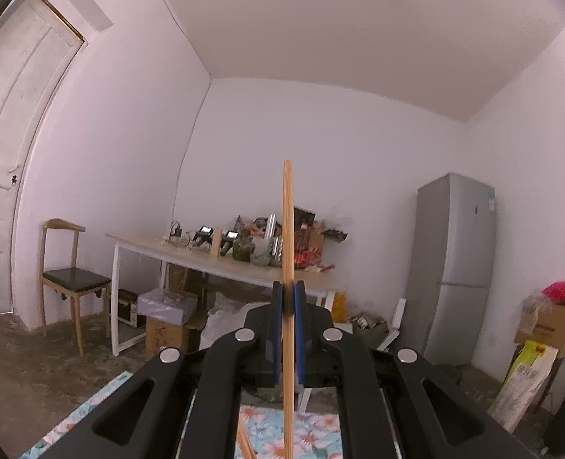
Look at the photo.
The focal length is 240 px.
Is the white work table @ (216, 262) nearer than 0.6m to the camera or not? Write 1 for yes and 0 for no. 0
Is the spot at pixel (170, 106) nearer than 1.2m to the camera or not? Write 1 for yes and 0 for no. 0
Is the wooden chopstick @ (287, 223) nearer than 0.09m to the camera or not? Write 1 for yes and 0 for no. 0
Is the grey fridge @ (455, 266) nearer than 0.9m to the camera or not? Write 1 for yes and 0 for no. 0
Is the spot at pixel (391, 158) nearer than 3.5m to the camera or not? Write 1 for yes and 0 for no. 1
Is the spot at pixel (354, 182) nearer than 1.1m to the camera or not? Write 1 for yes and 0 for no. 0
